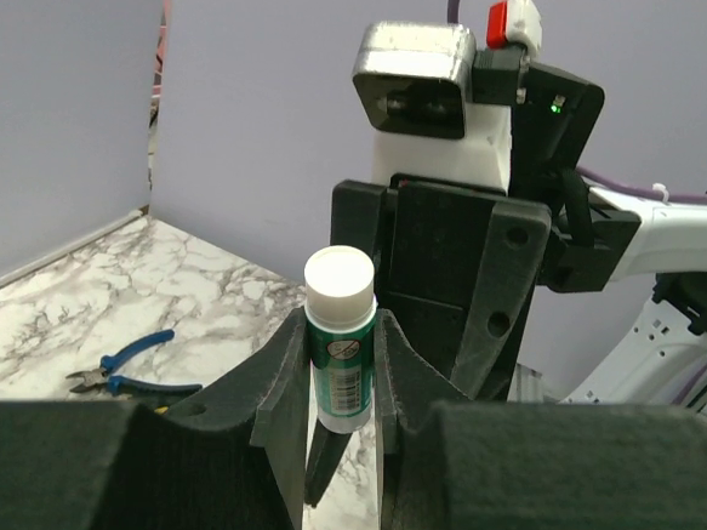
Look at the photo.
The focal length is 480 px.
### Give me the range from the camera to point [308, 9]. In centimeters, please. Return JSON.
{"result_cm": 72}

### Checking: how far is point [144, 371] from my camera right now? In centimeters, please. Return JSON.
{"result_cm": 63}

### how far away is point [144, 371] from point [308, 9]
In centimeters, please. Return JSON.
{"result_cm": 57}

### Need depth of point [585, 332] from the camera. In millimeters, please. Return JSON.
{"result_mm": 814}

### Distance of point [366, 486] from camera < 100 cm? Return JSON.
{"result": true}

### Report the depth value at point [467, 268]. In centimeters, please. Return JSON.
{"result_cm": 19}

